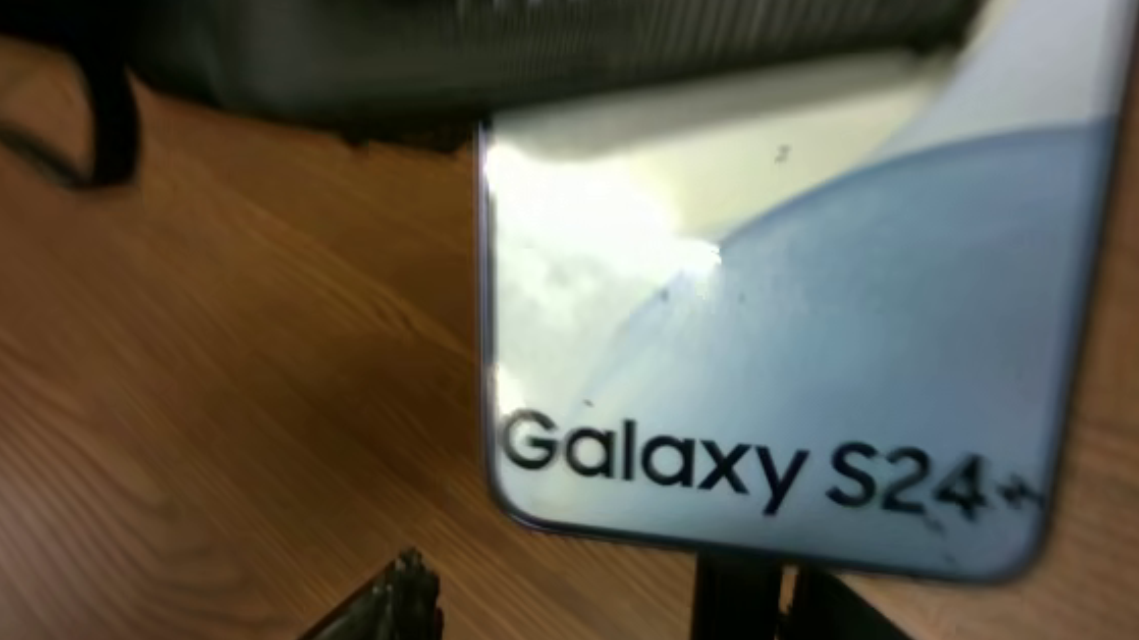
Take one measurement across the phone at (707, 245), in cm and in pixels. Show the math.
Physical span ≈ 6.4 cm
Edge pixels: (482, 220), (1090, 289)
Span in pixels = √((1090 - 482)² + (289 - 220)²) = 612 px
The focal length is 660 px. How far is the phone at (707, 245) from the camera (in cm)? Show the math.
Depth = focal length × physical span / span in pixels = 660 × 6.4 / 612 = 6.9 cm
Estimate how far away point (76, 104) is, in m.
0.541
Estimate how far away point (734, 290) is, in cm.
7.1
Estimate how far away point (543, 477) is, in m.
0.079
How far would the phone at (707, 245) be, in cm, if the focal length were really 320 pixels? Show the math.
Depth = focal length × physical span / span in pixels = 320 × 6.4 / 612 = 3.3 cm
